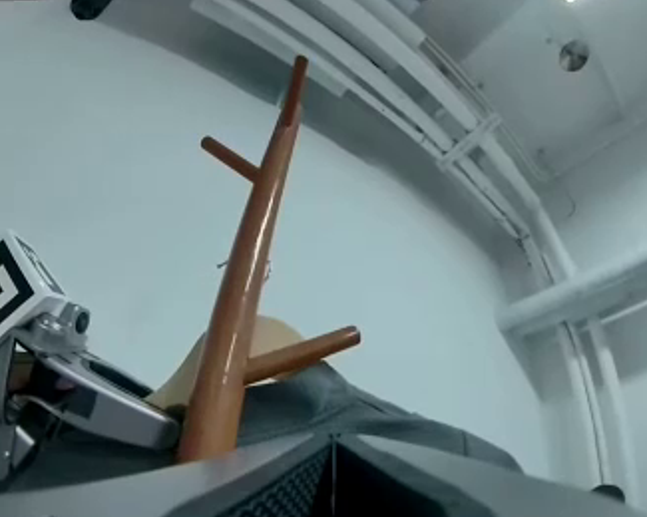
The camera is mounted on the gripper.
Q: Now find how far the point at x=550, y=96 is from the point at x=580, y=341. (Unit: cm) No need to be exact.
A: 149 cm.
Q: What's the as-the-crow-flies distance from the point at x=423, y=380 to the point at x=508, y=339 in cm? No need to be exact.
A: 87 cm.
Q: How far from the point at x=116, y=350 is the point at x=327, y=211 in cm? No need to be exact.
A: 82 cm.
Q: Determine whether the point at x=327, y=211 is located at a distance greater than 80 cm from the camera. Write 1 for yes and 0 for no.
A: 1
